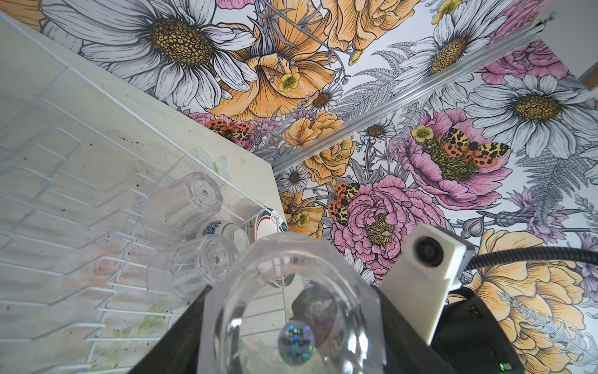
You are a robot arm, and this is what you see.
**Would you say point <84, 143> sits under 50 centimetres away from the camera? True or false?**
True

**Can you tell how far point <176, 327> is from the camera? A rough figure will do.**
6 centimetres

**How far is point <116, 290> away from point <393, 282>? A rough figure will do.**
33 centimetres

